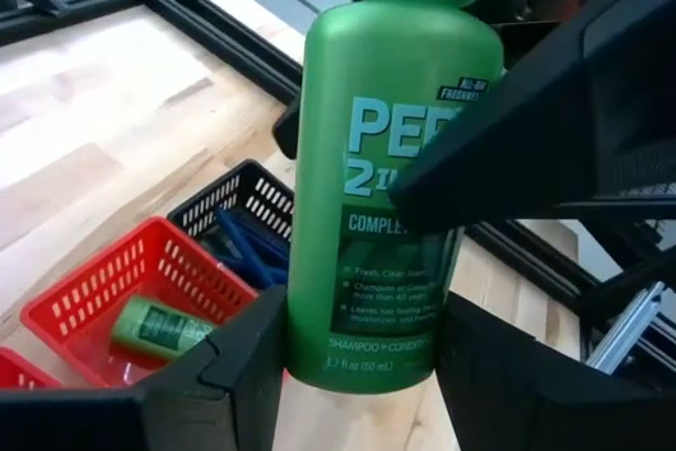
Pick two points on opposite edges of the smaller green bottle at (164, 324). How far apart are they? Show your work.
True span ≈ 3.6 cm
Endpoints: (153, 356), (171, 307)
Span in the image = √((171 - 153)² + (356 - 307)²) = 52 px
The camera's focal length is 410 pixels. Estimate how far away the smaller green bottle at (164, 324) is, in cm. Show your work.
Distance = focal length · true span / span in the image = 410 · 3.6 / 52 = 28.4 cm
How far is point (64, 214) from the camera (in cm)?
34.1
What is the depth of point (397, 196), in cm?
7.2
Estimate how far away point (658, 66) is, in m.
0.063
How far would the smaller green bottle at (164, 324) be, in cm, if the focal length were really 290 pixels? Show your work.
Distance = focal length · true span / span in the image = 290 · 3.6 / 52 = 20.1 cm
